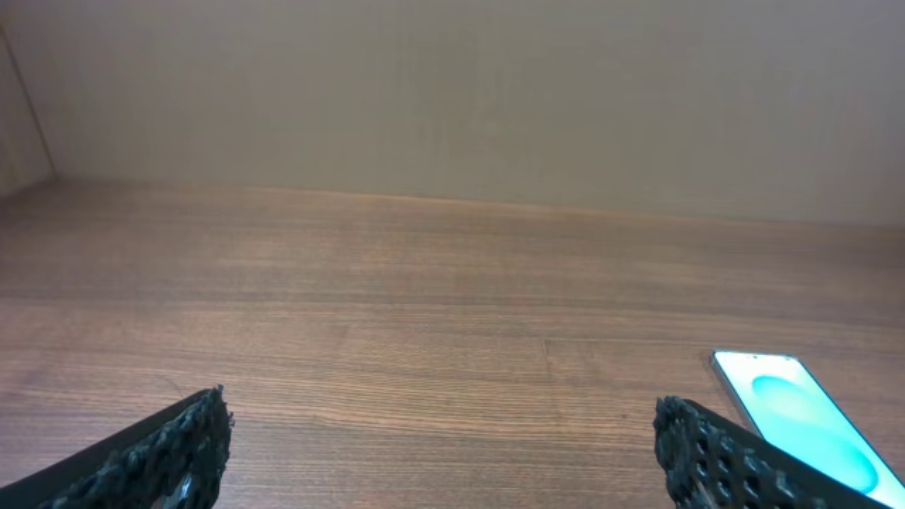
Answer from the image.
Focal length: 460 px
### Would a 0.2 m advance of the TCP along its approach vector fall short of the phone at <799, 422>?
No

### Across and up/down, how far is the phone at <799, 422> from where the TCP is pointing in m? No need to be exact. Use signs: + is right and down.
[0.24, 0.17]

